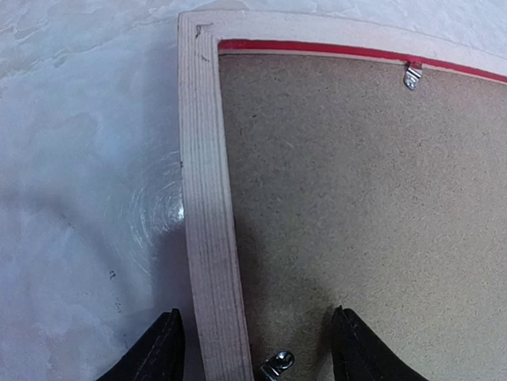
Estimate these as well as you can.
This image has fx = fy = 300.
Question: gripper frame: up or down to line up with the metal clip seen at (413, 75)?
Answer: up

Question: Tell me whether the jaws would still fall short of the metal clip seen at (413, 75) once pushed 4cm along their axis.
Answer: yes

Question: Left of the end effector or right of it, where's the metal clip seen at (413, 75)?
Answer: right

